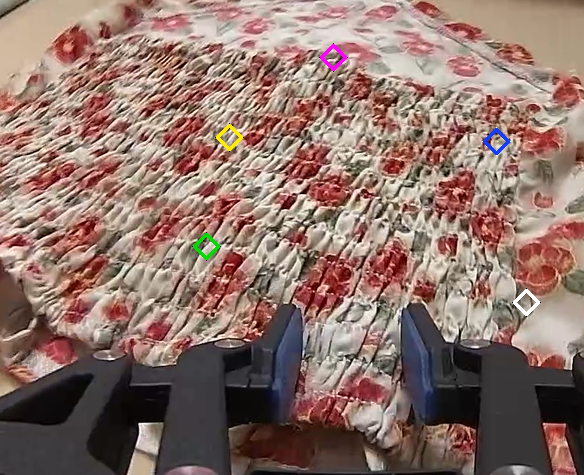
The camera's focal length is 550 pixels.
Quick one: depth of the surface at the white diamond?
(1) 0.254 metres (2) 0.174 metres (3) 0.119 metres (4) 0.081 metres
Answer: 2
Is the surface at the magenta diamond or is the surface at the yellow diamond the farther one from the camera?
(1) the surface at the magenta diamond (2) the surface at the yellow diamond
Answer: 1
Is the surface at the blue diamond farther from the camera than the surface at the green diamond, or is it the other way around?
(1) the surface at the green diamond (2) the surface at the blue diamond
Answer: 2
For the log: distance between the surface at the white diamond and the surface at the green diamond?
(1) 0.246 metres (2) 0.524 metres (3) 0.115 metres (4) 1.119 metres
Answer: 3
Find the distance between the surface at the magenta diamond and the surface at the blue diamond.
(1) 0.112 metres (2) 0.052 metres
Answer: 1
